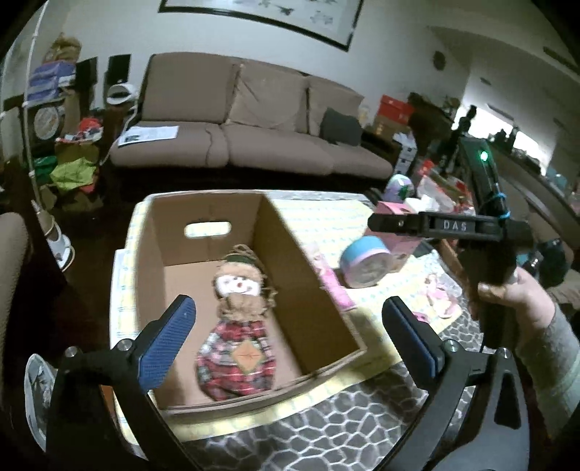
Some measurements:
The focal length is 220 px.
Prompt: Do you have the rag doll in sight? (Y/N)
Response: Y

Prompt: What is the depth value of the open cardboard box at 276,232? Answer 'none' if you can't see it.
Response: approx. 33.2cm

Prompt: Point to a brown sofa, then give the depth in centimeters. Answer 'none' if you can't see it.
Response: 247,119, 132.5cm

